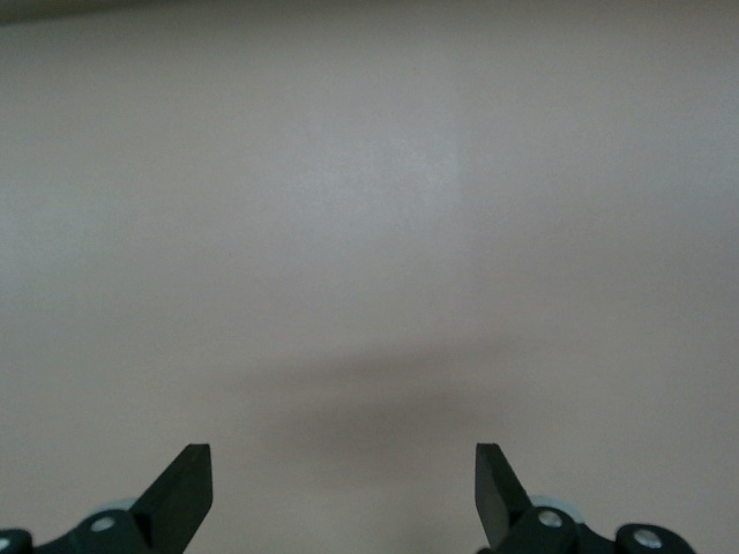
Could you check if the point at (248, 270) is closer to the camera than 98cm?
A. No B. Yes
B
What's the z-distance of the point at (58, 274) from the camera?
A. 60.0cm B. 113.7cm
A
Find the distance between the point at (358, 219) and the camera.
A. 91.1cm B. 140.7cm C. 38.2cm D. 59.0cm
D
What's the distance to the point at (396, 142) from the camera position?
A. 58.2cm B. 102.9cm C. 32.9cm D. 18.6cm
A
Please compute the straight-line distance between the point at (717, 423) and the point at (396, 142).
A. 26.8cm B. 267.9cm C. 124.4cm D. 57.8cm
D
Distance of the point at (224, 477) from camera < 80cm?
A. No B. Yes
B
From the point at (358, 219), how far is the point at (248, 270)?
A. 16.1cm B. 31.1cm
A
